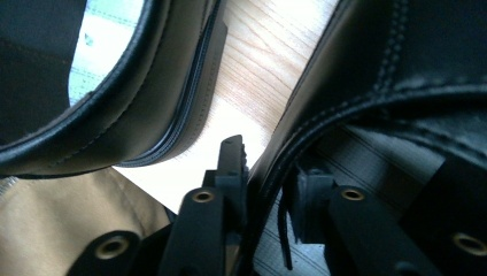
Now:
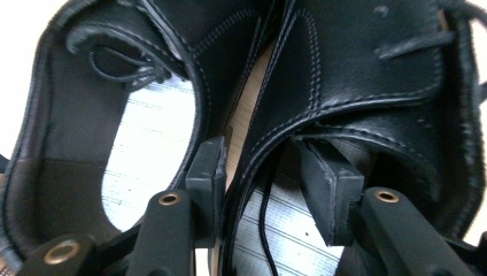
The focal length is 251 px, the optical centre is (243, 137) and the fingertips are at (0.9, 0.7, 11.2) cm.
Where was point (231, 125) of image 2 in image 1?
[224, 22]
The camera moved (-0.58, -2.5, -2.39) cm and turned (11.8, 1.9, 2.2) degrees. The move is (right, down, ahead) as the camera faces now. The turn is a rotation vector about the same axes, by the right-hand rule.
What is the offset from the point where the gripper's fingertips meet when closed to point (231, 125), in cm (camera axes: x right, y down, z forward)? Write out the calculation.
Match in image 1: (224, 22)
Lens distortion: small
With the camera's turn undone = (224, 22) rotated by (-11.8, -1.9, -2.2) degrees = (214, 81)
Parallax in y = 81 - 125 = -44 px
Pixels from centre = 81 - 137 = -56 px
Depth = (focal length · move down - pixels from centre · move ahead) / parallax = (251 · (-2.5) - (-56) · (-2.39)) / (-44) = (-627.5 - 133.84) / (-44) = -761.34 / (-44) = 17.3 cm
Right of the camera = (x - centre x) · depth / focal length = (231 - 243) · 17.3 / 251 = -0.8 cm
Down from the camera = (y - centre y) · depth / focal length = (125 - 137) · 17.3 / 251 = -0.8 cm
Offset = (right, down, depth) - fingertips = (-0.8, -0.8, 17.3) - (0.9, 0.7, 11.2) = (-1.7, -1.5, 6.1) cm
Between the fingers? no
